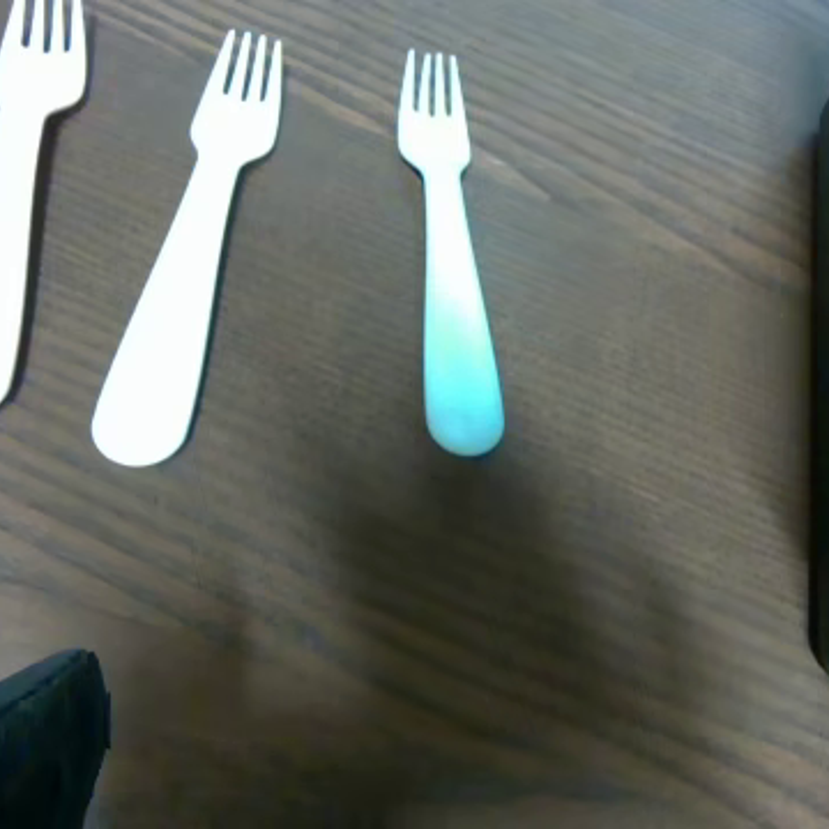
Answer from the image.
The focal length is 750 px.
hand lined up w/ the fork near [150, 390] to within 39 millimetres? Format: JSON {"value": false}
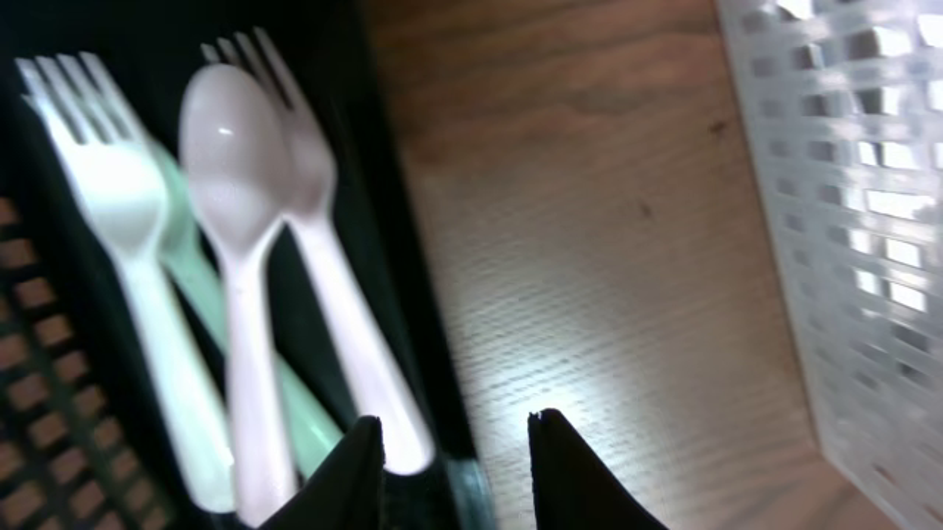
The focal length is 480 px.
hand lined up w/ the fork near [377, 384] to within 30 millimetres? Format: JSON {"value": false}
